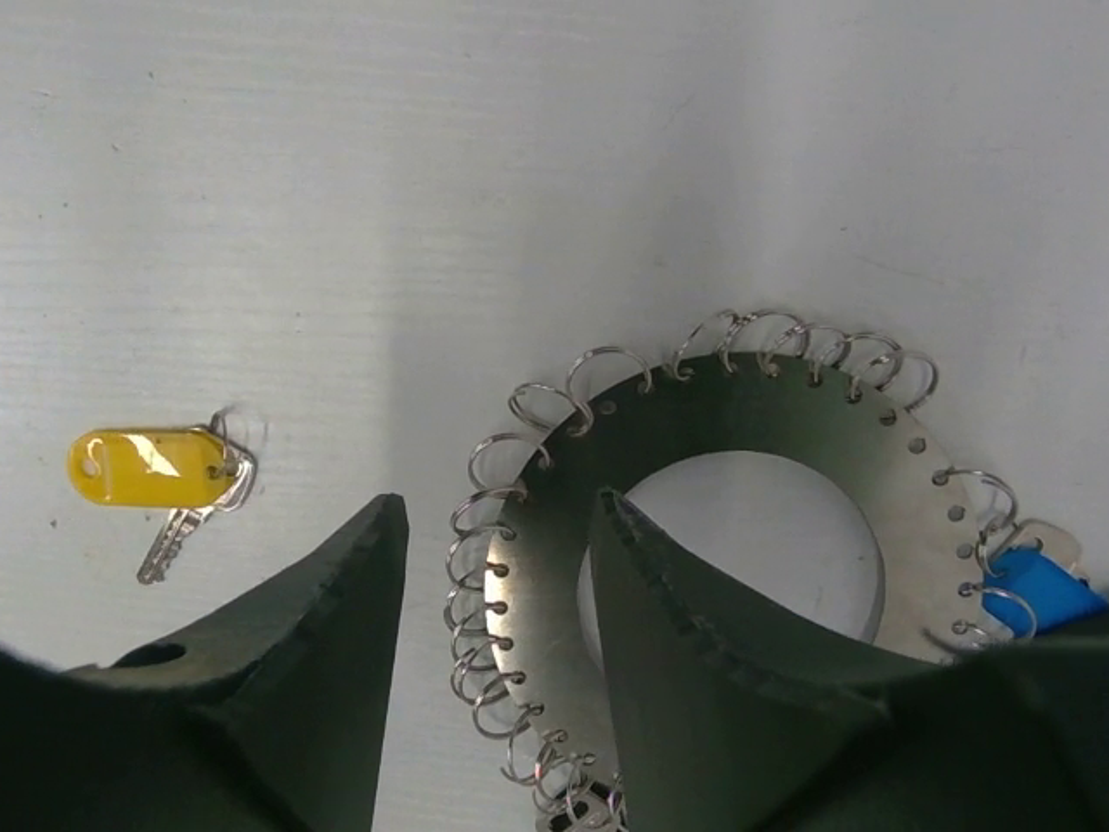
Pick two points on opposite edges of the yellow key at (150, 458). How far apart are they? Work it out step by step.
Physical span ≈ 2.3 cm
Edges: (150, 429), (150, 507)
Span in the image = 507 - 429 = 78 px
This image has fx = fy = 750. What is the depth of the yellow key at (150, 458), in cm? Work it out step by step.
Depth = focal length · physical span / span in the image = 750 · 2.3 / 78 = 22.1 cm
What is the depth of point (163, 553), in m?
0.222
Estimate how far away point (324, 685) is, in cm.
8.1
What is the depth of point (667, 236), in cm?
19.8
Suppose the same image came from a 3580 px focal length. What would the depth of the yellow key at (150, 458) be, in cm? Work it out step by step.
Depth = focal length · physical span / span in the image = 3580 · 2.3 / 78 = 105.6 cm
